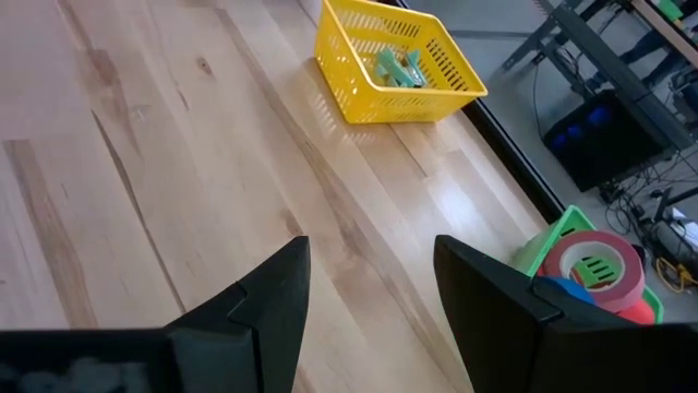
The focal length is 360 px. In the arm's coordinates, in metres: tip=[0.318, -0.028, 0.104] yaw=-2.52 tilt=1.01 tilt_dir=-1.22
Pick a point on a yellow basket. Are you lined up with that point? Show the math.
Yellow basket: pixel (364, 26)
Going straight down, the gripper lands at: (280, 337)
Gap right in the image ≈ 0.042 m
Gap up in the image ≈ 0.286 m
Image right, in the arm's axes = (cos(yaw), sin(yaw)) = (cos(-2.52), sin(-2.52)) = (-0.813, -0.582)
Image up, in the arm's axes = (-sin(yaw), cos(yaw)) = (0.582, -0.813)
Move = gap right × image right + gap up × image up = 0.042 × (-0.813, -0.582) + 0.286 × (0.582, -0.813) = (0.132, -0.257) m
Target = tip + move = (0.318, -0.028) + (0.132, -0.257) = (0.450, -0.285) m
Distance to move = √(0.132² + (-0.257)²) = 0.289 m
Lined up (within 0.02 m)? 0.289 ≥ 0.02, so no
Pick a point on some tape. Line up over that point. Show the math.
Tape: pixel (587, 243)
Going straight down, the gripper lands at: (280, 337)
Gap right in the image ≈ 0.233 m
Gap up in the image ≈ 0.083 m
Image right, in the arm's axes = (cos(yaw), sin(yaw)) = (cos(-2.52), sin(-2.52)) = (-0.813, -0.582)
Image up, in the arm's axes = (-sin(yaw), cos(yaw)) = (0.582, -0.813)
Move = gap right × image right + gap up × image up = 0.233 × (-0.813, -0.582) + 0.083 × (0.582, -0.813) = (-0.141, -0.203) m
Target = tip + move = (0.318, -0.028) + (-0.141, -0.203) = (0.177, -0.231) m
Distance to move = √((-0.141)² + (-0.203)²) = 0.247 m
Lined up before the move (within 0.02 m)? 0.247 ≥ 0.02, so no
